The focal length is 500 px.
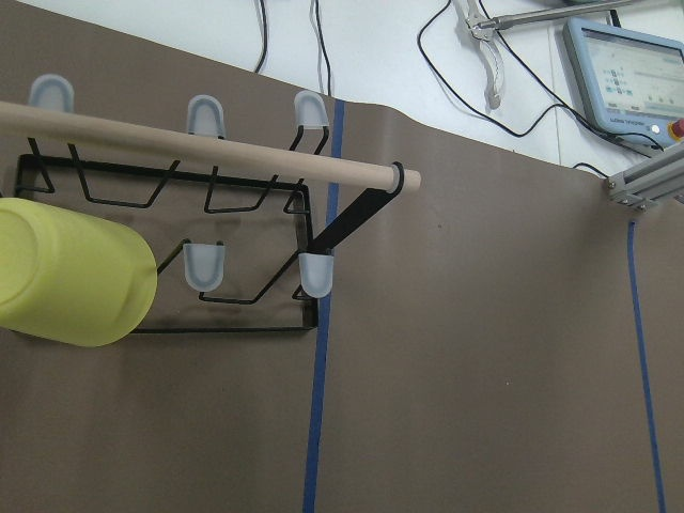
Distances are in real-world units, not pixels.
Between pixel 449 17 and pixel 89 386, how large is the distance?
70.9 centimetres

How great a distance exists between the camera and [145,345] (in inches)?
15.04

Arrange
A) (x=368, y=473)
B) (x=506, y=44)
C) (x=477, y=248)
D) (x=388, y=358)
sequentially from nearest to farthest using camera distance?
(x=368, y=473), (x=388, y=358), (x=477, y=248), (x=506, y=44)

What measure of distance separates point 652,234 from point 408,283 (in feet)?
1.228

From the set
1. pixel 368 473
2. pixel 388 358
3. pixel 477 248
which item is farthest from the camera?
pixel 477 248

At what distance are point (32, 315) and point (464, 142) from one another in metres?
0.463

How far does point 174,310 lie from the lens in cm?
39.4

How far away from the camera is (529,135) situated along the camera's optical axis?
76.2 centimetres

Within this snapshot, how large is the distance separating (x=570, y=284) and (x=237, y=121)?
15.85 inches

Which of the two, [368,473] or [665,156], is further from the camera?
[665,156]

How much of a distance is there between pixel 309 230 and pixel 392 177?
175 millimetres

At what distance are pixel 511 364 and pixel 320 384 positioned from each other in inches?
8.15

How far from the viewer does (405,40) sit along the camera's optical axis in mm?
716

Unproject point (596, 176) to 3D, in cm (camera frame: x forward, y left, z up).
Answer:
(62.9, -32.3, 10.4)

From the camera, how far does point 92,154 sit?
1.331 feet

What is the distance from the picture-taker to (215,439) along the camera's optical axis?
1.257 ft

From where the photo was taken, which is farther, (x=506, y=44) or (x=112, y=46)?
(x=506, y=44)

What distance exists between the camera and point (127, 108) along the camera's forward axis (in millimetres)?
427

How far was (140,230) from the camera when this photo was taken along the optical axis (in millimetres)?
402

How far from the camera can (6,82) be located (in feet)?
1.298

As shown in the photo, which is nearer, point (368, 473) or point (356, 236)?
point (368, 473)

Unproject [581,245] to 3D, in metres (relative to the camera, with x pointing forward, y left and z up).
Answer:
(0.586, -0.284, 0.016)

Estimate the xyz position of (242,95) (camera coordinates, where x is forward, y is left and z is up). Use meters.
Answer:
(0.472, 0.095, 0.155)
